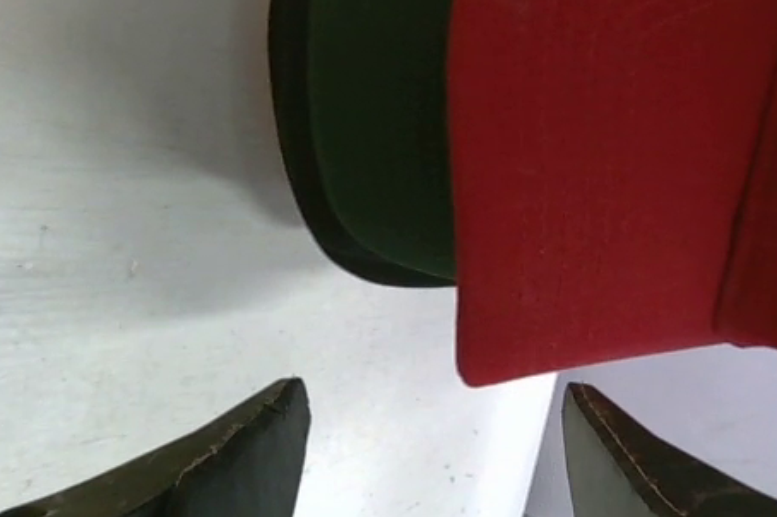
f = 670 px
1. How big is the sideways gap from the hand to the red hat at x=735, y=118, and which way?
right by 7.5 cm
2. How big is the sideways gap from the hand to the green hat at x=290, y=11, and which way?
left by 4.4 cm
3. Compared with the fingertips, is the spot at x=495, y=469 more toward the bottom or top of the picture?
bottom
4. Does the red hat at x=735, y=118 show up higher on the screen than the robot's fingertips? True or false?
true
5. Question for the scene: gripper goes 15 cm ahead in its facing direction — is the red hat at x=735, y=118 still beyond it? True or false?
false
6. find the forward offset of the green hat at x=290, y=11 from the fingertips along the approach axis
11.1 cm
